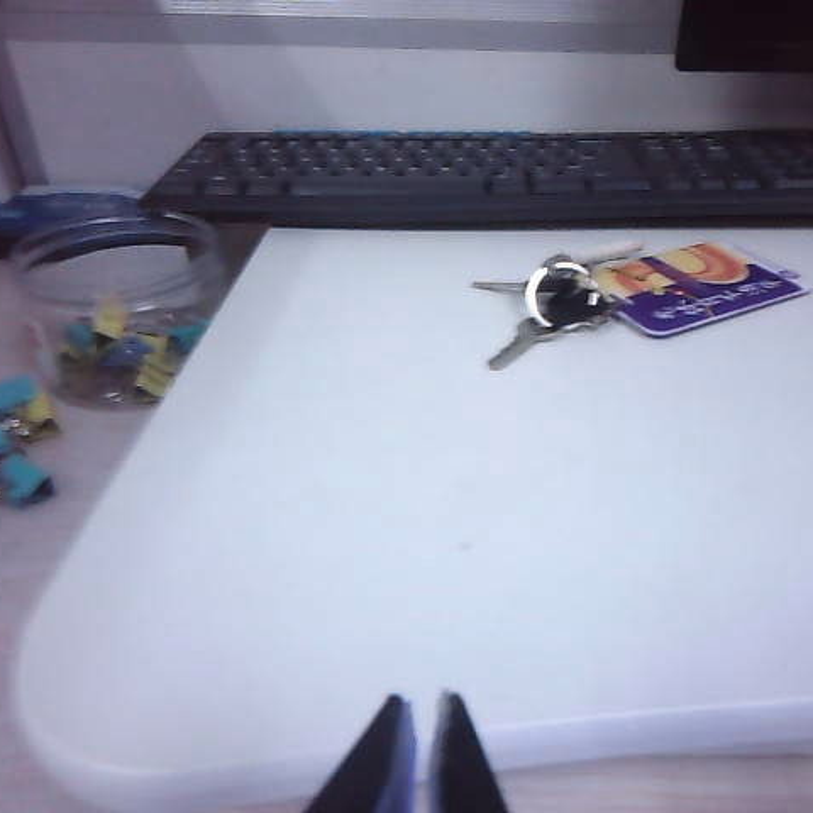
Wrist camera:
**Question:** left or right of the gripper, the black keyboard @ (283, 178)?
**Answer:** For the black keyboard, it's left.

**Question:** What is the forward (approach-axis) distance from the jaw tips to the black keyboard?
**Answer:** 0.393 m more.

